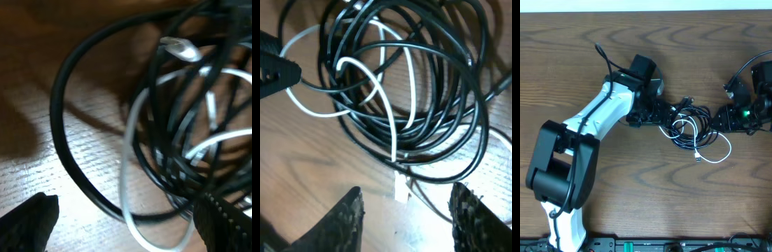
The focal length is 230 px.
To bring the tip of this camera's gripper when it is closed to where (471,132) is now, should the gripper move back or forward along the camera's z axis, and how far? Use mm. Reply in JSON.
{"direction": "forward", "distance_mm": 55}

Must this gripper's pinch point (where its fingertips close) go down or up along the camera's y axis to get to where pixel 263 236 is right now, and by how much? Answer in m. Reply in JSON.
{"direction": "down", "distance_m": 0.154}

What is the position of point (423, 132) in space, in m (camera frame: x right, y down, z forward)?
(0.028, 0.005, 0.166)

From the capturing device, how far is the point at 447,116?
159 mm

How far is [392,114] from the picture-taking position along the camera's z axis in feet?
0.585

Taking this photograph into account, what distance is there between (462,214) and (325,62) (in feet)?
0.566

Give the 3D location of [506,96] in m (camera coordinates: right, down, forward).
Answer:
(0.077, -0.019, 0.140)

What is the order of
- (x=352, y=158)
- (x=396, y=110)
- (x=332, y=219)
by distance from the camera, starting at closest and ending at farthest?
(x=332, y=219) → (x=396, y=110) → (x=352, y=158)

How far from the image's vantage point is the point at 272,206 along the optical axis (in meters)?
0.382

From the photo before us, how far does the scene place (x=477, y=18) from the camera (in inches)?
5.46

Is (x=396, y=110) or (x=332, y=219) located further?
(x=396, y=110)

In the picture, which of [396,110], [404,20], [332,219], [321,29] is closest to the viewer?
[332,219]

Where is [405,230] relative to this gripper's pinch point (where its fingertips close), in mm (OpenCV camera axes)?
(13, 68, 127)

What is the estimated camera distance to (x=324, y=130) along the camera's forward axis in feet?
0.831

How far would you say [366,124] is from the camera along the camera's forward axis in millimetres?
202

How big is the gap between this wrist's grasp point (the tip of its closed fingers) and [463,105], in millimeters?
83

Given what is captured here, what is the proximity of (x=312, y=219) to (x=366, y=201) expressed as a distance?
12.0 centimetres

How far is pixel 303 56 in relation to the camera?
24.2 cm

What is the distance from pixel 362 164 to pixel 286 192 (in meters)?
0.175

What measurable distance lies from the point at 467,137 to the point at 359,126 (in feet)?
0.312

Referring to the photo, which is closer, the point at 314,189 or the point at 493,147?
the point at 493,147

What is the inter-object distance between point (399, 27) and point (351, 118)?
8.7cm

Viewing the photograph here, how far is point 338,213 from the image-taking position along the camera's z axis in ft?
0.230

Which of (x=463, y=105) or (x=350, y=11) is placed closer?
(x=463, y=105)

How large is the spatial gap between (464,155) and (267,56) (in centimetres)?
15.0

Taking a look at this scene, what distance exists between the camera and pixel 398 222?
0.737ft

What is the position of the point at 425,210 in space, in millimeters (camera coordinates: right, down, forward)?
(36, 76, 202)
